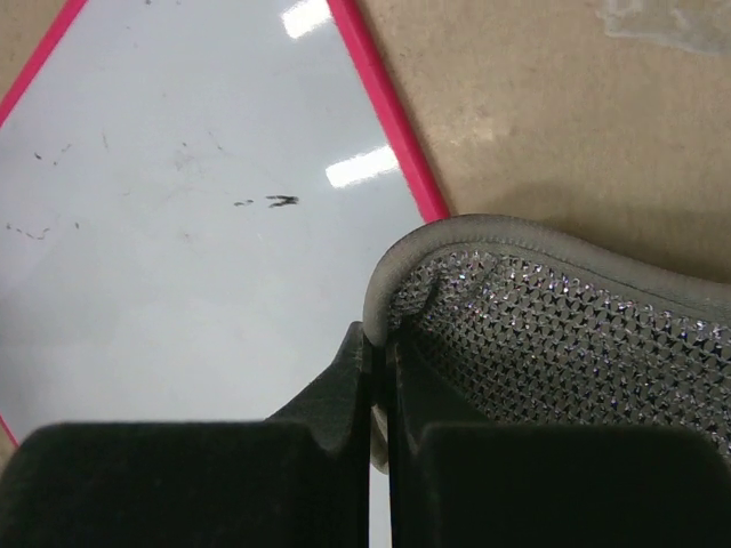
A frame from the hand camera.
1. Which is nearer to us in this shot, the point at x=145, y=140 or the point at x=499, y=348?
the point at x=499, y=348
2. Which is nearer to us in this shot, the point at x=581, y=386 or the point at x=30, y=312?
the point at x=581, y=386
3. Which is nearer to us in this shot, the point at x=479, y=144 or the point at x=382, y=512?
the point at x=382, y=512
4. What is the distance between the camera and the point at x=499, y=35?
4.3 in
5. For the log: distance between the point at x=499, y=348 and the point at x=479, y=144?
2.0 in
6. How far apart are the point at x=382, y=512 and the point at x=145, y=140 in real space, point to point?
6.1 in
